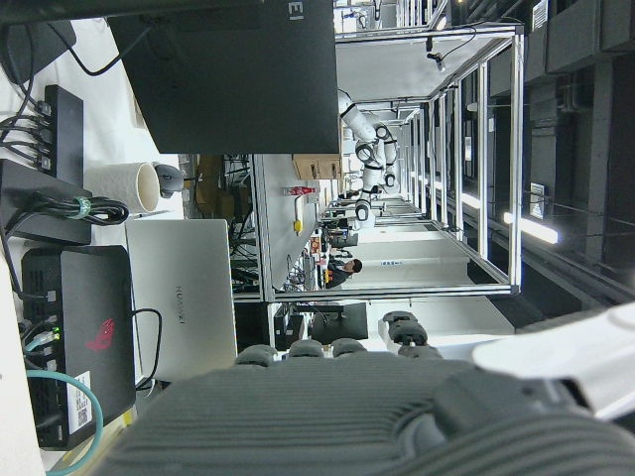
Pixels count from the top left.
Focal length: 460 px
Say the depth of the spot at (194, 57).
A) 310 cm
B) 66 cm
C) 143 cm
B
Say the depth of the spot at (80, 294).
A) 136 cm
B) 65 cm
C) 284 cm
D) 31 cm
B
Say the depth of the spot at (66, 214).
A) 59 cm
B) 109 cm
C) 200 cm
A
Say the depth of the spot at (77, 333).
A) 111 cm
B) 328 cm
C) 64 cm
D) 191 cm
C
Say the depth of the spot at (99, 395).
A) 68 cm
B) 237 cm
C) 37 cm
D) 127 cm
A
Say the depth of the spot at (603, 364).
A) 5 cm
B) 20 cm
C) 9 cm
C
